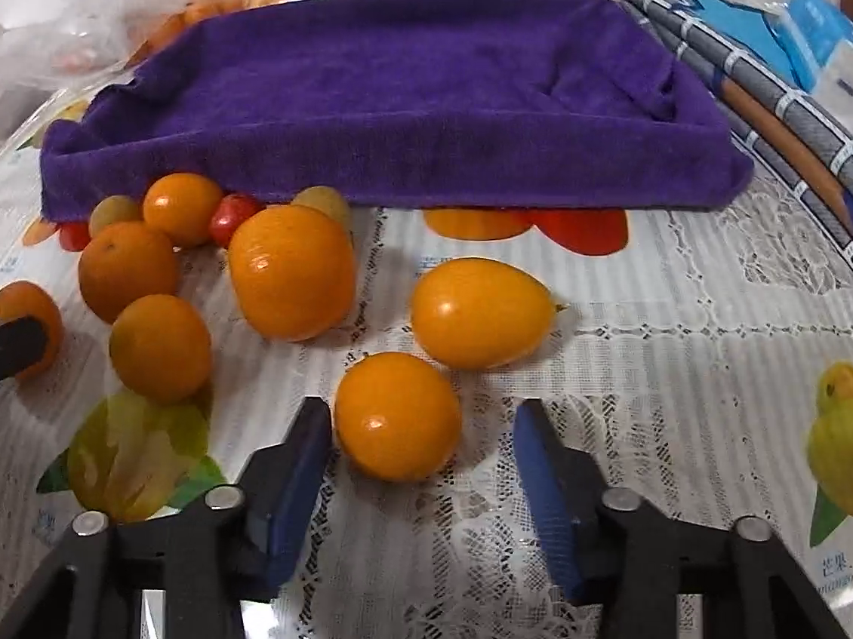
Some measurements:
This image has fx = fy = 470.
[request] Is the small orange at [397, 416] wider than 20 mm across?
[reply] Yep.
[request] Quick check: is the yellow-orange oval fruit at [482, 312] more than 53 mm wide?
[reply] Nope.
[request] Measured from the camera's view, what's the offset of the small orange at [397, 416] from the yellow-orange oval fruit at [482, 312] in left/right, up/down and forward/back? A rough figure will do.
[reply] Left: 22 mm, down: 23 mm and back: 20 mm.
